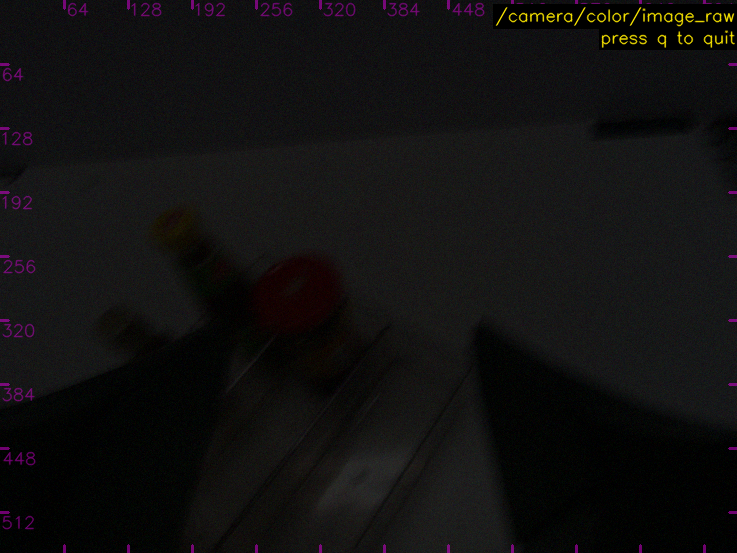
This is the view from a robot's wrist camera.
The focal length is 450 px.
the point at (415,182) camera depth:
559 millimetres.
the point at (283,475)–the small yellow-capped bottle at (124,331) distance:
159 millimetres.
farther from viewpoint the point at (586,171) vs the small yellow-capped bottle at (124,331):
The point at (586,171).
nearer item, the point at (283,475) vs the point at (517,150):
The point at (283,475).
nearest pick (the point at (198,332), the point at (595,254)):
The point at (198,332).
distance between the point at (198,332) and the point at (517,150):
522 millimetres.
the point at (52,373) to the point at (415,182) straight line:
468 millimetres.
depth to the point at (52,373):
490 millimetres.
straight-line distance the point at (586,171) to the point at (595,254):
122 millimetres.
